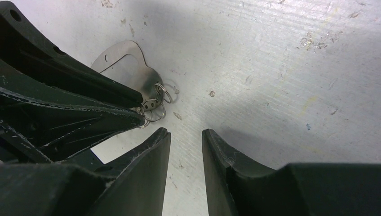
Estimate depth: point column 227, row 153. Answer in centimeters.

Roughly 9.1cm from the viewpoint.

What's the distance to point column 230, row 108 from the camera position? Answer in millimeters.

It's roughly 152mm from the lens.

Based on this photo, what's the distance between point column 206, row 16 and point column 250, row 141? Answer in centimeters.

10.0cm

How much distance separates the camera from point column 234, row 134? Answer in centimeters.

Approximately 15.6cm.

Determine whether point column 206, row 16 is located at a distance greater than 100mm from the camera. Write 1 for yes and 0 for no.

1

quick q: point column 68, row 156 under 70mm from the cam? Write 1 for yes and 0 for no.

0

